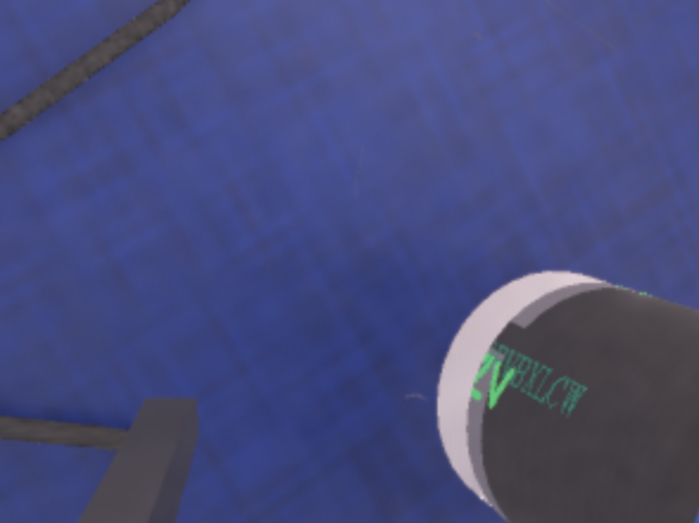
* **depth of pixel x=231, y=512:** 7.8 in
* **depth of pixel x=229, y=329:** 7.5 in
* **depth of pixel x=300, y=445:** 7.9 in
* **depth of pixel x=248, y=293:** 7.5 in
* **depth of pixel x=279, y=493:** 7.9 in
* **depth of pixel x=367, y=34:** 7.5 in
